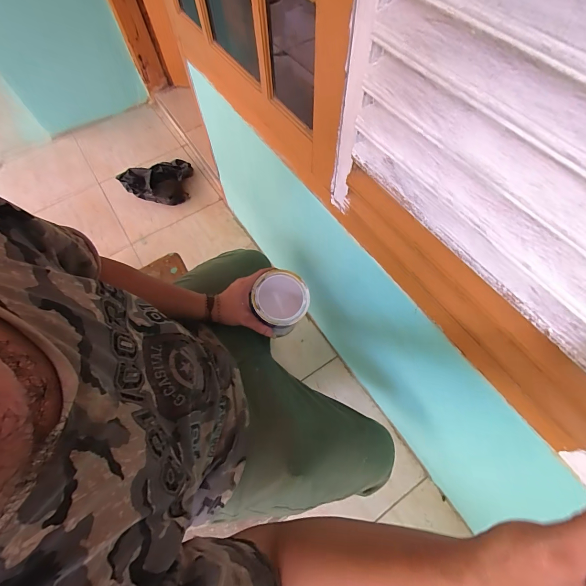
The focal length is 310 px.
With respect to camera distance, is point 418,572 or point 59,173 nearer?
point 418,572

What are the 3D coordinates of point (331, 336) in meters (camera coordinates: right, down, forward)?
(0.122, 0.137, 0.999)

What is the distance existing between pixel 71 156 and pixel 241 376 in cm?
167.0

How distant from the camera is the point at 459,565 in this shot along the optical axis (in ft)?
0.742

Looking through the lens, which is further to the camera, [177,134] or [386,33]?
[177,134]

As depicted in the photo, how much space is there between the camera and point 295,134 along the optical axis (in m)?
0.528

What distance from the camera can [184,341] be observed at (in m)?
0.404

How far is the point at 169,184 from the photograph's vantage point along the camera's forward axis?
133.0 cm

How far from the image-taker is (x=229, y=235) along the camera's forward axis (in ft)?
4.003

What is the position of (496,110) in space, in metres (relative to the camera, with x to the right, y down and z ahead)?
(0.156, -0.139, 0.240)

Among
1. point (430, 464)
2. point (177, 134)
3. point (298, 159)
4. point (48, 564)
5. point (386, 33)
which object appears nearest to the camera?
point (48, 564)

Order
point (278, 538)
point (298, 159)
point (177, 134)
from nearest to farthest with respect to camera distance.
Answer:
point (278, 538), point (298, 159), point (177, 134)

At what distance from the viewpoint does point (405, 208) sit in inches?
14.79

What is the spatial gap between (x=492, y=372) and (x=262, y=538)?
1.112ft

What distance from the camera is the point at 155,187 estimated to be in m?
1.301

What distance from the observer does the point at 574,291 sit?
26.1cm

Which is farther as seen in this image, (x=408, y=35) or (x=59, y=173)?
(x=59, y=173)

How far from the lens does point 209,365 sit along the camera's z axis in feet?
1.444

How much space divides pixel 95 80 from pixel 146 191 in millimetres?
975

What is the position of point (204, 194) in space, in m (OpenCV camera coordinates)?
(-0.383, -0.427, 1.365)

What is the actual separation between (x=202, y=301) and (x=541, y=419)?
0.506 m

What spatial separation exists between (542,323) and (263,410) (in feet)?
1.270

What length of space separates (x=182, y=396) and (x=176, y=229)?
104.4 centimetres
